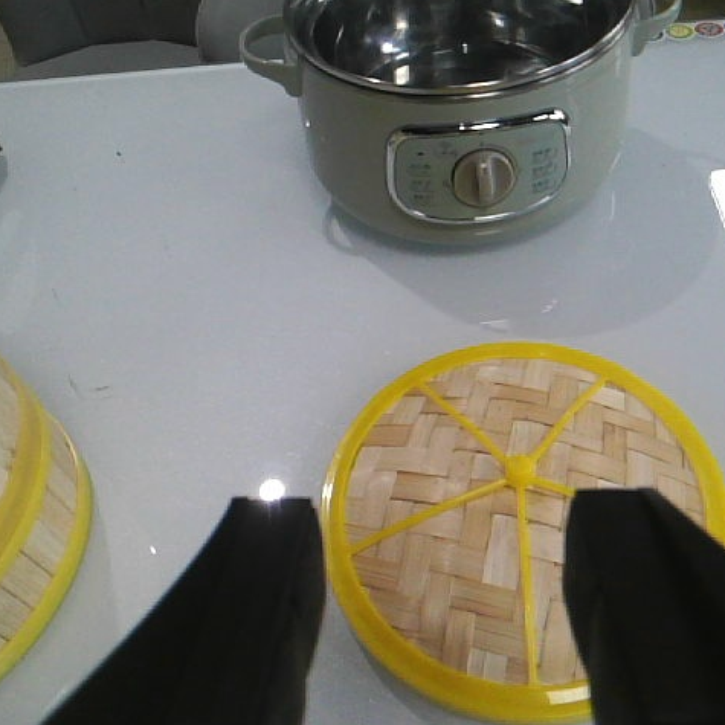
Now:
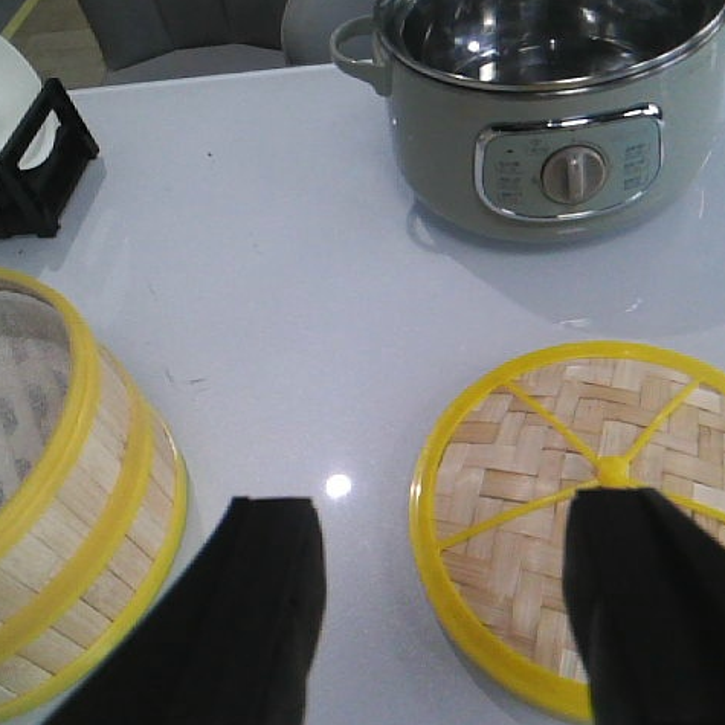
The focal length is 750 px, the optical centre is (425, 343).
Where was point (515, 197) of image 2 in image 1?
[427, 200]
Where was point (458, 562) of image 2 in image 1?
[368, 566]
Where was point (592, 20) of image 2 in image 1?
[502, 25]
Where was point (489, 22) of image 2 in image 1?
[401, 24]
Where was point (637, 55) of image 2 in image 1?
[546, 60]
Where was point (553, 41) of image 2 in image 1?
[465, 45]
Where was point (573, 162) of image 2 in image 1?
[482, 165]
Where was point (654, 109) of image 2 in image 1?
[560, 114]
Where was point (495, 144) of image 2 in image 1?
[405, 146]
